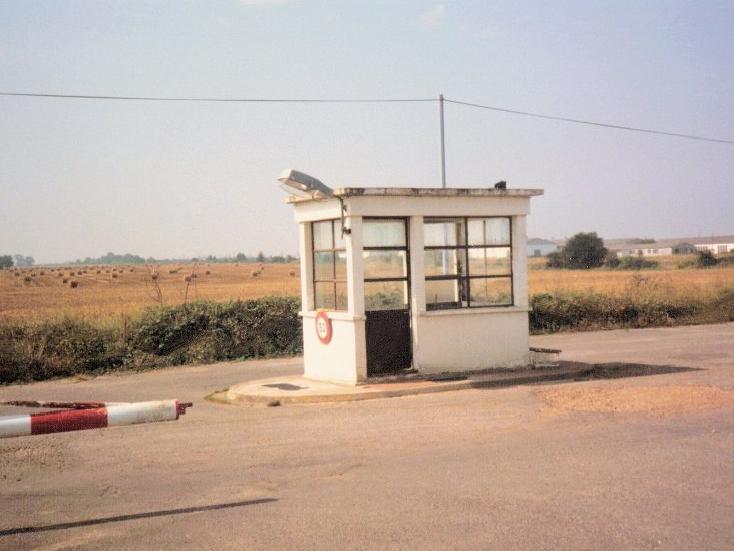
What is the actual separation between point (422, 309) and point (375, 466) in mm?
5968

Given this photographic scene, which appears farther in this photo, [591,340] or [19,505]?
[591,340]

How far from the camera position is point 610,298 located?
2546cm

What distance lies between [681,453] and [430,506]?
3.10 metres

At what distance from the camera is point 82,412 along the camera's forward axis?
605 centimetres

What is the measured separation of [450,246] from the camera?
1452 centimetres

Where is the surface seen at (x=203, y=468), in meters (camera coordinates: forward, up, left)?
(8.46, -2.02, 1.72)

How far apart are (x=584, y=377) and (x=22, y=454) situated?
941cm

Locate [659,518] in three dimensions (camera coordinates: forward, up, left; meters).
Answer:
(6.27, -1.90, -2.29)

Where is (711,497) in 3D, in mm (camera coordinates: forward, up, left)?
(6760, -1874, -2913)

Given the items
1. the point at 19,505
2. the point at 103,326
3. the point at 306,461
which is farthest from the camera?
the point at 103,326

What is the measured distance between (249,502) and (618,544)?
3.15 metres

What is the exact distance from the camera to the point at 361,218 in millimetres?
13497

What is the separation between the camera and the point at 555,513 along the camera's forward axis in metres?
6.47

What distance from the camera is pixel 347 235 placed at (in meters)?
13.5

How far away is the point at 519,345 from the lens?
48.8 feet

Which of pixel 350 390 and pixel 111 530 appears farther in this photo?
pixel 350 390

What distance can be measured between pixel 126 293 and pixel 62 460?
3998cm

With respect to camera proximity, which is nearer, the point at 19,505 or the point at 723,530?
the point at 723,530

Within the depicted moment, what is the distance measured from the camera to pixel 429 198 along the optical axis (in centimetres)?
1398

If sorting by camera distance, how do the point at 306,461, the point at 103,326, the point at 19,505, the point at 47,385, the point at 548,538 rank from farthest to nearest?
the point at 103,326 > the point at 47,385 > the point at 306,461 > the point at 19,505 > the point at 548,538

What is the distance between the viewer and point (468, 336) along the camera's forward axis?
47.3 feet

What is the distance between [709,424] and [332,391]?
5781 mm
